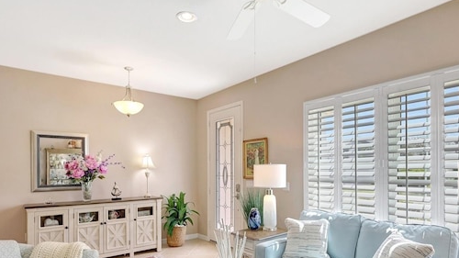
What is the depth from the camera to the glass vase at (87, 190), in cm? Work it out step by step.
Edge pixels: (86, 181), (86, 200)
Real size across the line of sight ≈ 28.7 cm
Size in pixels = 200 − 181 = 19 px
Focal length ≈ 280 px
Distance from the camera = focal length × real size / size in pixels = 280 × 28.7 / 19 = 422.9 cm
